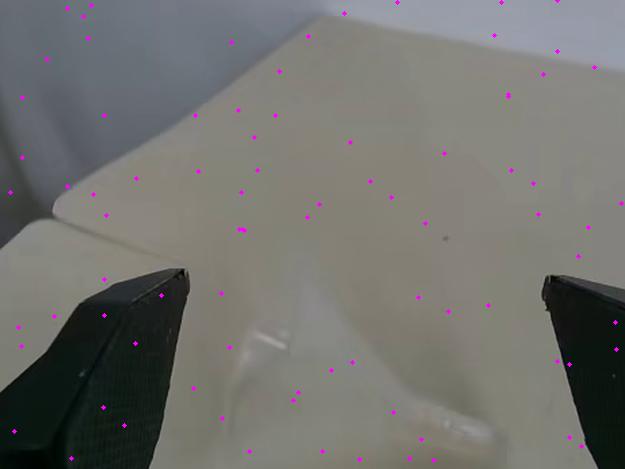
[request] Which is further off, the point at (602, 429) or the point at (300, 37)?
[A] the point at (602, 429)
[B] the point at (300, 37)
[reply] B
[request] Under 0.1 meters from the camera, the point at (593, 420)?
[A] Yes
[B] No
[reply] A
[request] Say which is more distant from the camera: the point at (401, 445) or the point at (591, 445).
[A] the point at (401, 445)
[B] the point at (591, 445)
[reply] A
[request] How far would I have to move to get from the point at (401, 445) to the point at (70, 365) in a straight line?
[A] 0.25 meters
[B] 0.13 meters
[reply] B
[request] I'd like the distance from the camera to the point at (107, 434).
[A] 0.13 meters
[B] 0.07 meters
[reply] B
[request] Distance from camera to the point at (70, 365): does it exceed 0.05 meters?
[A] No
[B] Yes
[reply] B
